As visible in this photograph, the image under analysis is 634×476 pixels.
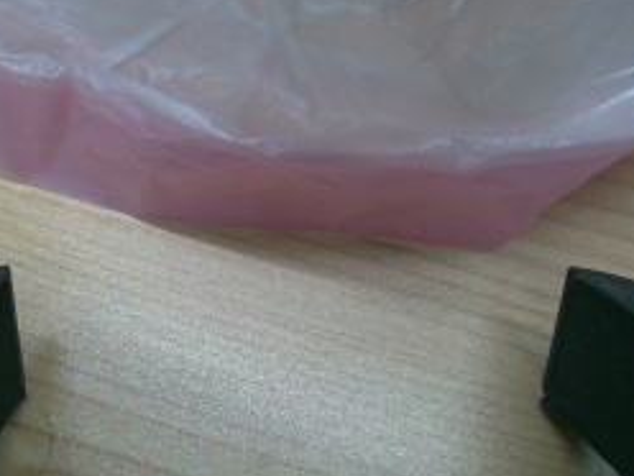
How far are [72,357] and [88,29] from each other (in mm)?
59

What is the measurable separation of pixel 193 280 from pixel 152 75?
0.128ft

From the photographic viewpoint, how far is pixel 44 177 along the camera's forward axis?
11.1 centimetres

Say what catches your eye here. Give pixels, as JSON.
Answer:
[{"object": "bag", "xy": [305, 98]}]

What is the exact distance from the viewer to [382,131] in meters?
0.098

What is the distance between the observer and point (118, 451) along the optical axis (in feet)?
0.298

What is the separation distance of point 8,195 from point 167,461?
6.5 cm

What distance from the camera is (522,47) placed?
0.309 feet

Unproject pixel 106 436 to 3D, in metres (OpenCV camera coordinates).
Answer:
(-0.037, 0.035, 0.092)

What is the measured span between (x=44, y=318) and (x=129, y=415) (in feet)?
0.083

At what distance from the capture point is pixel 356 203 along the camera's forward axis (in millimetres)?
108

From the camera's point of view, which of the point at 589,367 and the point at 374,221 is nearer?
the point at 589,367

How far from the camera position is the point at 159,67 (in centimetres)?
9.5

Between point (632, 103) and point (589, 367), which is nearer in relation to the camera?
point (589, 367)

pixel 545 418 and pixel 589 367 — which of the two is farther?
pixel 545 418

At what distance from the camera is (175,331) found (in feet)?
0.335

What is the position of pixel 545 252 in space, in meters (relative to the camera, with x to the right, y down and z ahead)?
(0.046, 0.003, 0.121)

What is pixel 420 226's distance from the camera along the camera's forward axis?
0.113 metres
